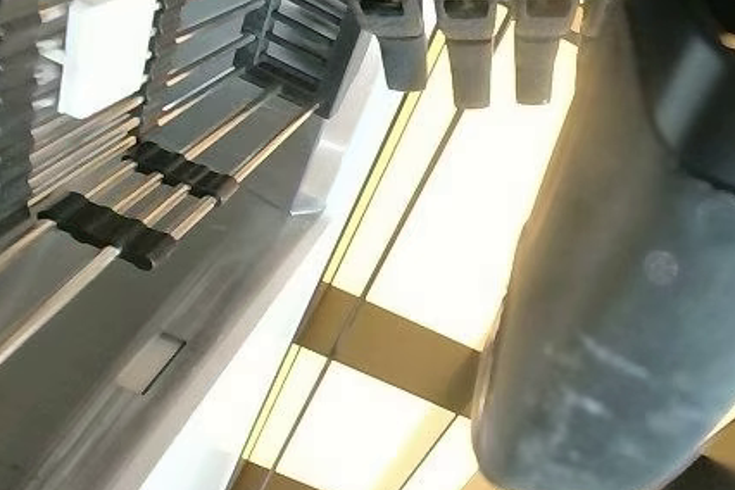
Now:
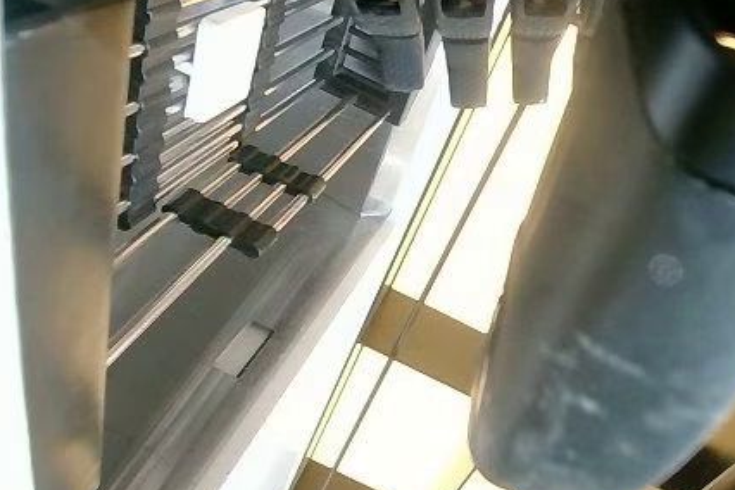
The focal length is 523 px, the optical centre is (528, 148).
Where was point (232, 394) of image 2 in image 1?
[136, 413]
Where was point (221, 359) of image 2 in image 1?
[124, 375]
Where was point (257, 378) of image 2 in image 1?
[165, 395]
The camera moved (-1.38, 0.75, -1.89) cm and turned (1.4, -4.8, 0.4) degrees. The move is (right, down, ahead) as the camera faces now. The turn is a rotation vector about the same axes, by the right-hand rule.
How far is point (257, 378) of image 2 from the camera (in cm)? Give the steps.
In image 1: (165, 395)
Lens distortion: small
Without the rotation = (165, 395) rotated by (-1.4, 4.8, -0.4) degrees = (224, 400)
Disparity in x = 224 - 257 = -33 px
Pixels from centre = 224 - 528 = -304 px
Depth = (focal length * move right - pixels from centre * move ahead) / disparity = (523 * (-1.38) - (-304) * (-1.89)) / (-33) = (-721.74 - 574.56) / (-33) = -1296.3 / (-33) = 39.3 cm
